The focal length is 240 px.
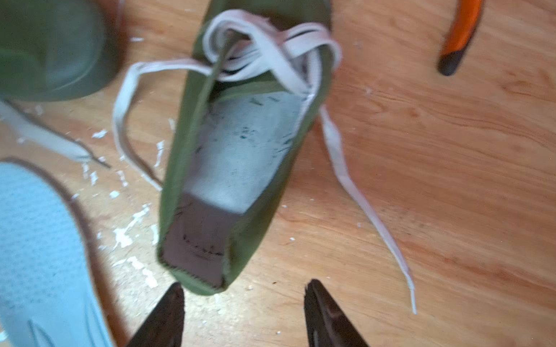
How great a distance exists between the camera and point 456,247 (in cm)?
25.1

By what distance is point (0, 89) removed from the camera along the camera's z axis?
0.481 ft

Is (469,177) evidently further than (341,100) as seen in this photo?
Yes

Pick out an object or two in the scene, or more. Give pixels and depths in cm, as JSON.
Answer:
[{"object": "pale blue-grey insole", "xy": [27, 256], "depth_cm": 17.7}, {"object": "green canvas shoe", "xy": [237, 148], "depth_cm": 19.8}]

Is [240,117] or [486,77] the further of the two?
[486,77]

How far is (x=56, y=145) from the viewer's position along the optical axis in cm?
18.1

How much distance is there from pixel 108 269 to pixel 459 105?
34.8 centimetres

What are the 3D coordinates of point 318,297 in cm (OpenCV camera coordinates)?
(1.4, 4.1, 9.2)

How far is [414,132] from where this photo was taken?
245mm

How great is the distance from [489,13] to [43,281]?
1.537 feet

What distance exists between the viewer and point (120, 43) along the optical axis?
192 mm

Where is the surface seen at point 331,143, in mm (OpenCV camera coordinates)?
(47, -27, 229)

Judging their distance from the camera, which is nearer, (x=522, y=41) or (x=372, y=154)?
(x=372, y=154)

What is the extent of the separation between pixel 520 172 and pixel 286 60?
0.892 ft

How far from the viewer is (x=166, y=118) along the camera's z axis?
7.87 inches

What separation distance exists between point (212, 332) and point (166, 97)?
0.630 feet

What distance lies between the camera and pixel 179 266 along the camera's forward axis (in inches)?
5.70

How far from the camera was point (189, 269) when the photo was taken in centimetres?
14.6
